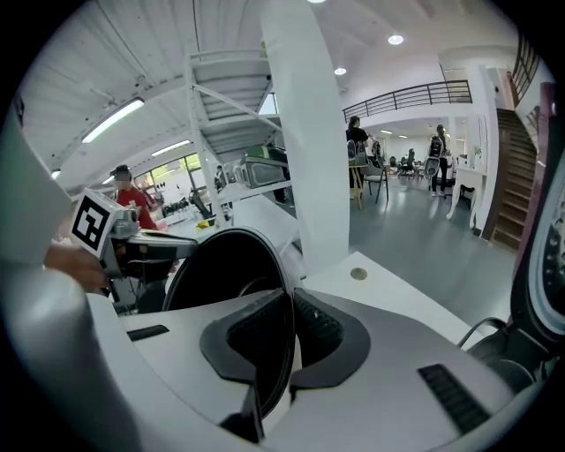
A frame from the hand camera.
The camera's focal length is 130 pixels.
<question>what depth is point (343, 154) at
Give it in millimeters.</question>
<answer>593 mm</answer>
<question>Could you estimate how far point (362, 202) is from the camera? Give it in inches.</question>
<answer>91.7 in</answer>
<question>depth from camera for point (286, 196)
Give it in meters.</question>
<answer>3.034 m</answer>
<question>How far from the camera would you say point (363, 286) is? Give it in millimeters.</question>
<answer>368 mm</answer>
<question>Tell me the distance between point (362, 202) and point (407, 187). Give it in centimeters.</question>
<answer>192.1 cm</answer>
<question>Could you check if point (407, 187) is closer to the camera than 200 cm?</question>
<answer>no</answer>
